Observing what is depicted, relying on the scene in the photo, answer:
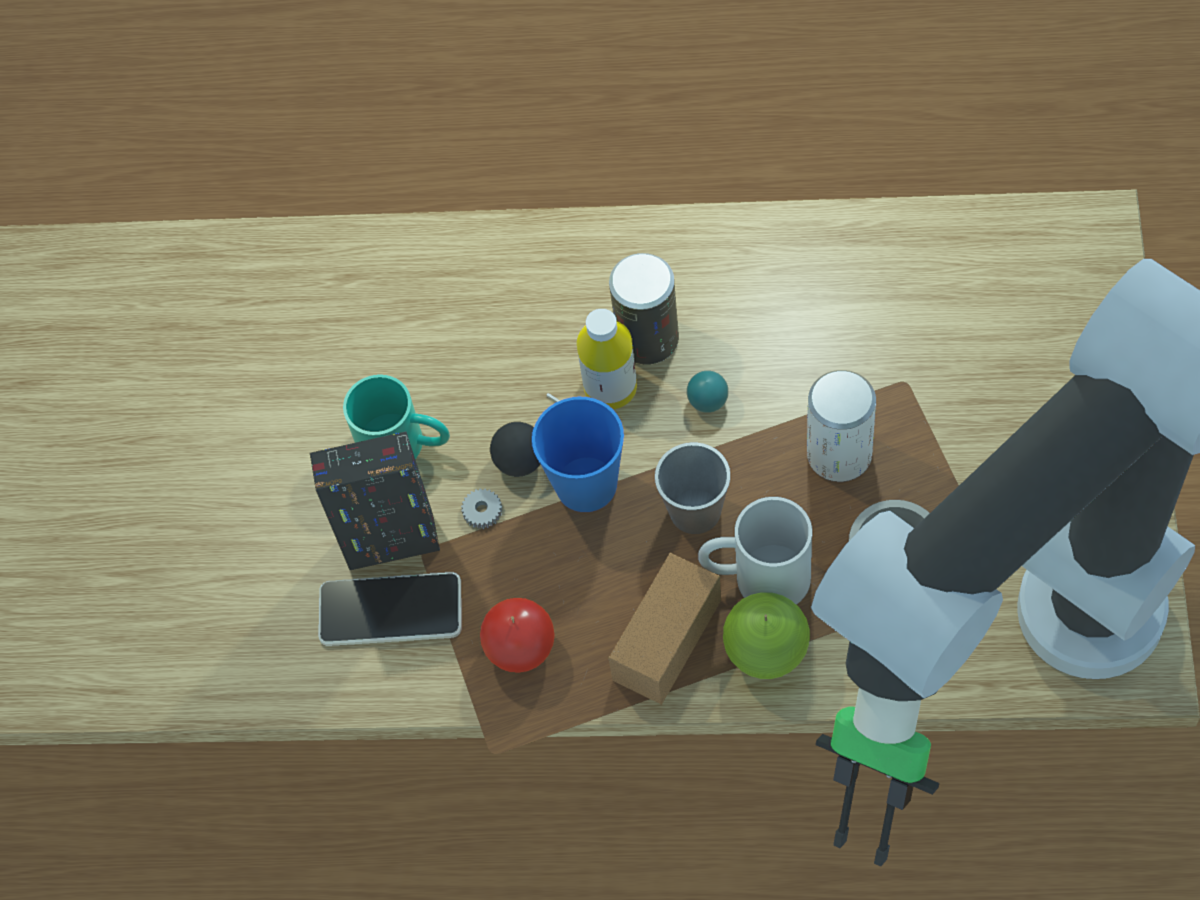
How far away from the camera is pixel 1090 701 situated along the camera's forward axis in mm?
2133

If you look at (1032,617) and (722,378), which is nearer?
(1032,617)

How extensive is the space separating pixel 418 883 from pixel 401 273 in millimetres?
846

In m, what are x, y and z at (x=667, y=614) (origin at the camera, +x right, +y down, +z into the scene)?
(0.065, 0.158, 2.142)

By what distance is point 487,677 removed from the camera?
7.186ft

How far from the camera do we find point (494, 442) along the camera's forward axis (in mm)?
2257

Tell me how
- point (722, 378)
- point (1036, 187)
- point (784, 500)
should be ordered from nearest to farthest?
point (784, 500) → point (722, 378) → point (1036, 187)

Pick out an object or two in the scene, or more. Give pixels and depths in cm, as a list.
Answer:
- cup (580,451): 228.0 cm
- can (646,306): 223.3 cm

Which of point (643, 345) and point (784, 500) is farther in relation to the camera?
point (643, 345)

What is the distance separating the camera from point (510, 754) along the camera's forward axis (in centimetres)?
289.3

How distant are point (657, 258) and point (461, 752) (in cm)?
90.4

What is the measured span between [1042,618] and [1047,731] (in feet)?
2.483

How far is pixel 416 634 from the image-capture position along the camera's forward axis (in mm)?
2208

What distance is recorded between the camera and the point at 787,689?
2.162 m

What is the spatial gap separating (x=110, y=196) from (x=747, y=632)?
1.613 meters

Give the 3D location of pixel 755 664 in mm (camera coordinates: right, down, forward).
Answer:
(148, 204, 2117)

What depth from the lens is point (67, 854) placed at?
2.875 m

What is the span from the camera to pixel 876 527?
1831 millimetres
